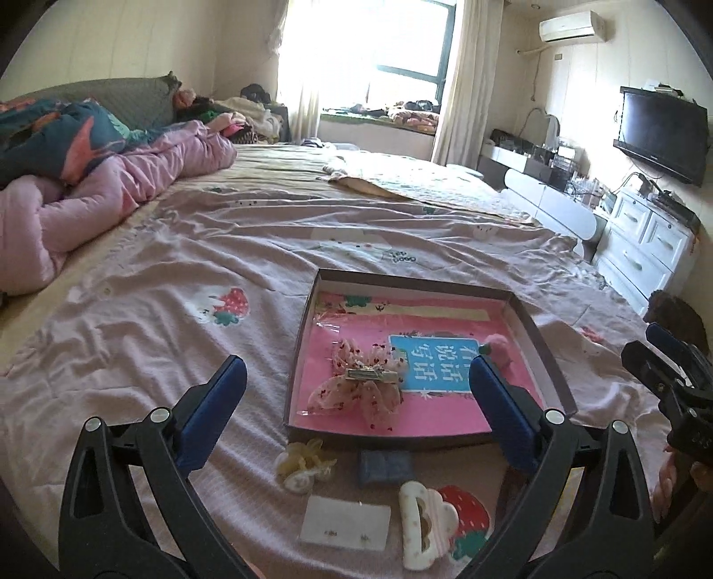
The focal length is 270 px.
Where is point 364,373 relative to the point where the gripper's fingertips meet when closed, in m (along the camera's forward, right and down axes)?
(0.111, 0.008, 0.048)

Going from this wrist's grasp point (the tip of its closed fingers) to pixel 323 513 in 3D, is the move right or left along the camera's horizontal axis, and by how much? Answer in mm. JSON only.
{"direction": "left", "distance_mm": 23}

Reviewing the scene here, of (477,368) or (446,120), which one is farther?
(446,120)

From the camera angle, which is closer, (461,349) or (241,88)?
(461,349)

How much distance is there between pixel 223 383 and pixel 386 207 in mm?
649

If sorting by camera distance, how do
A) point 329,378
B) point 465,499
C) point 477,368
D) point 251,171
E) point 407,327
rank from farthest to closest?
point 251,171, point 407,327, point 329,378, point 465,499, point 477,368

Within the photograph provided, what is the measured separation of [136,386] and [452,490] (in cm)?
31.3

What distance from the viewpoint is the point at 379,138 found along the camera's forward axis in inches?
99.71

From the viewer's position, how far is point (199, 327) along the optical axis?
0.921 feet

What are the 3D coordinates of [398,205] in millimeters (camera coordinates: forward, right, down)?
(685, 110, -201)

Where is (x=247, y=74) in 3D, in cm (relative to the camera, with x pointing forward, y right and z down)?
(202.4, -109.7, -212.2)

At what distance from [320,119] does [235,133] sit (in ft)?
3.64

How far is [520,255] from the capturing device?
1.885 ft

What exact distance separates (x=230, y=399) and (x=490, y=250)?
61.6 cm

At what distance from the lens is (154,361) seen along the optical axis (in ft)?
0.76

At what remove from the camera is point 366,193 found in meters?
0.82

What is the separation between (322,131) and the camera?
2.49 m

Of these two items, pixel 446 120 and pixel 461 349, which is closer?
pixel 461 349

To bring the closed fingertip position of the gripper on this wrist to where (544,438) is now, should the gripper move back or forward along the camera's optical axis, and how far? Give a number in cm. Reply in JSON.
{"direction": "back", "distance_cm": 7.5}

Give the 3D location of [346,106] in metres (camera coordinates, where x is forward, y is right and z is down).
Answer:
(2.569, -0.096, -1.951)

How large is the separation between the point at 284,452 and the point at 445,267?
0.41 metres

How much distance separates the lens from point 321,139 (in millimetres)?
2525

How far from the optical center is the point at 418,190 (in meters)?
0.92

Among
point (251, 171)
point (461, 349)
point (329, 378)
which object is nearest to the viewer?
point (329, 378)

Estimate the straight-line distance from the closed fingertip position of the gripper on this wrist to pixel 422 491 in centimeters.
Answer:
13.3

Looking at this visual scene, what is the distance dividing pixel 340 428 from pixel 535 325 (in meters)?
0.29

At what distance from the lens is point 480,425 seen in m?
0.23
